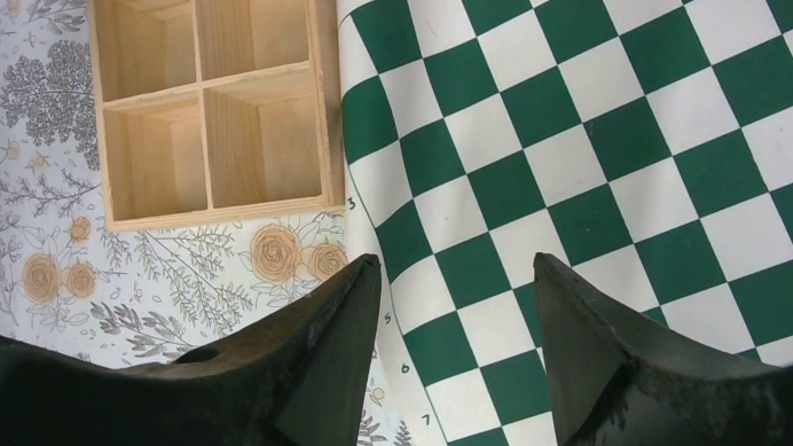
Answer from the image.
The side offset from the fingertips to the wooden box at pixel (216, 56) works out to 14.5 centimetres left.
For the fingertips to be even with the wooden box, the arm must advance 17.5 centimetres.
